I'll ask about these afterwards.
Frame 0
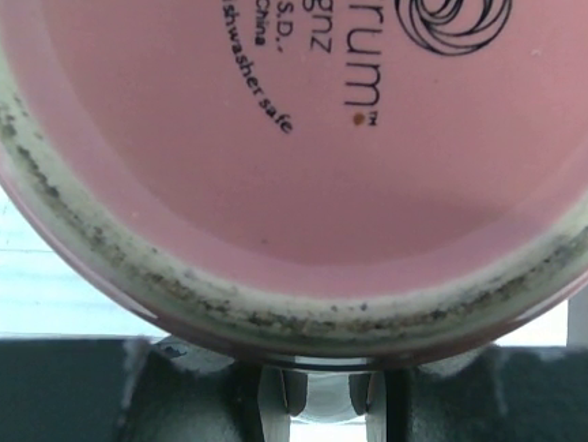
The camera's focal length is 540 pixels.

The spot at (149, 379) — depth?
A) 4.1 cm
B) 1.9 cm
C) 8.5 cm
A)
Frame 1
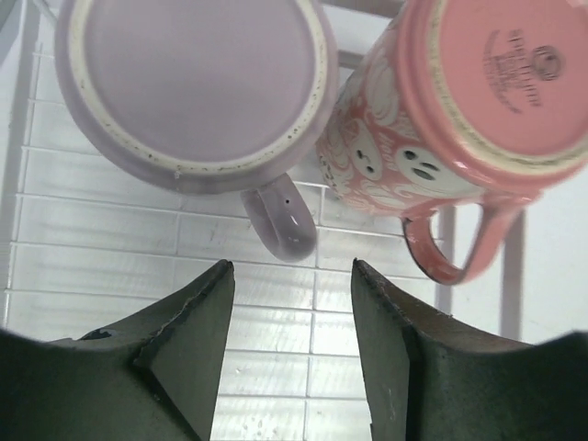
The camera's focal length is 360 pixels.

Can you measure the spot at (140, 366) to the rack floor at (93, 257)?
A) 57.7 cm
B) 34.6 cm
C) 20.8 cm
C)
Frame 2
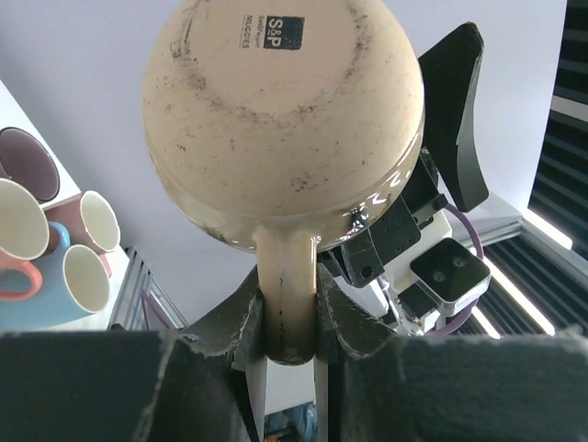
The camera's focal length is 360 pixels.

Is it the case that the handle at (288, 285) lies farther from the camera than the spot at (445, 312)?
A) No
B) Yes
A)
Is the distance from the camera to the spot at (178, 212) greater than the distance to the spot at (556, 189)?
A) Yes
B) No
B)
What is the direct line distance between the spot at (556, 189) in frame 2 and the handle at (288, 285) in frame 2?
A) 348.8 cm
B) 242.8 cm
B)
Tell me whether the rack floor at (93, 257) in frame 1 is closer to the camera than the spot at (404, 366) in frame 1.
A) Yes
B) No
B)
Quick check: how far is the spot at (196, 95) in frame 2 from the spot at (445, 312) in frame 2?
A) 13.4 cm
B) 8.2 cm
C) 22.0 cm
C)
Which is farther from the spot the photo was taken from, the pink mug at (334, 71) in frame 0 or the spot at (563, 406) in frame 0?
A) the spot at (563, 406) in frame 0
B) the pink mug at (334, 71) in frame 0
B)
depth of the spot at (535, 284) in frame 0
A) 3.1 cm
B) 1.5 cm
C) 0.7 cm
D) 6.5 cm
D)
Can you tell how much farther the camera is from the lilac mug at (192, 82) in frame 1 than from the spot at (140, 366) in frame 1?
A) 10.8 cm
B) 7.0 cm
B)
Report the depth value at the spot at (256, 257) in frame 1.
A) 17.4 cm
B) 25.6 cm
B)
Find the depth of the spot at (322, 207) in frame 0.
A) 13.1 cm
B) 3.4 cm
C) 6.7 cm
C)
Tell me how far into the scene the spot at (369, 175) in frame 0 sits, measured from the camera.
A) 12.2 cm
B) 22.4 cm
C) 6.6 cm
C)
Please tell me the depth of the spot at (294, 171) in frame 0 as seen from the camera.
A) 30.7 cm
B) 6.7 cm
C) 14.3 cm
B)
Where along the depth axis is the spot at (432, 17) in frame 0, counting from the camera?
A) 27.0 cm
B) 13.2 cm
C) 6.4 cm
C)
